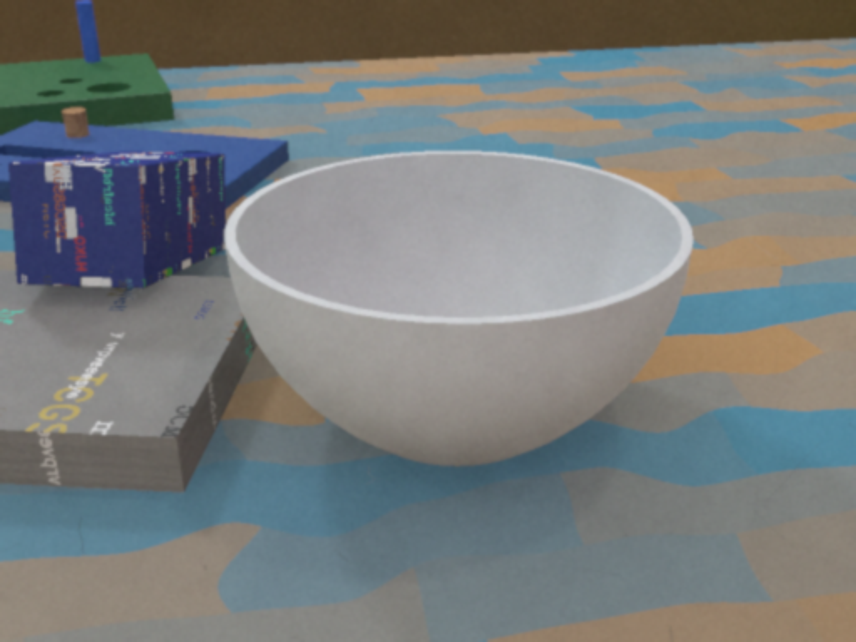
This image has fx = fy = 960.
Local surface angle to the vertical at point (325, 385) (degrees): 19°
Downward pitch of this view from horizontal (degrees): 27°
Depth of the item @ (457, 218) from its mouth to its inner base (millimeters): 60 mm
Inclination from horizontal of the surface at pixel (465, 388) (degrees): 76°
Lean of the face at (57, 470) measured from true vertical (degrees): 0°
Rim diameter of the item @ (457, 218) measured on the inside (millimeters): 122 mm
